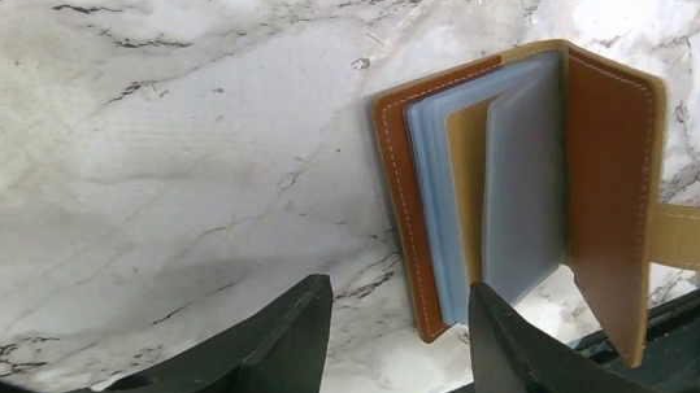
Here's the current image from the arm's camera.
Q1. which way to nudge the arm for the brown card holder located at (x=618, y=227), left or right
A1. right

Q2. How long is a straight line from the fingertips to the wallet located at (x=521, y=153)?
A2. 7.0 cm

